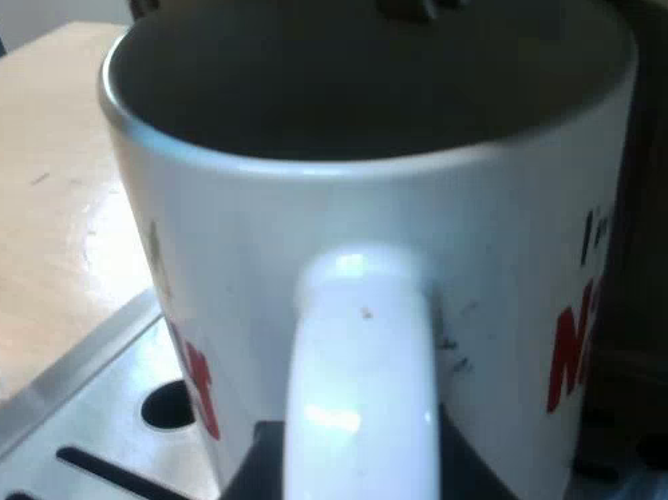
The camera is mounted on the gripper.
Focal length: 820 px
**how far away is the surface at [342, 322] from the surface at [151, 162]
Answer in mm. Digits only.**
38

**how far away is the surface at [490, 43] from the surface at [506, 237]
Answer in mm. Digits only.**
40

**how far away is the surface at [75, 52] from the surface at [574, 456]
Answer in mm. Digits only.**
541

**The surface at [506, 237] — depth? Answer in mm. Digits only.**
115

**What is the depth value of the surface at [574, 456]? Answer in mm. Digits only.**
175

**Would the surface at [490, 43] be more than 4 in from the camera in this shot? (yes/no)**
yes

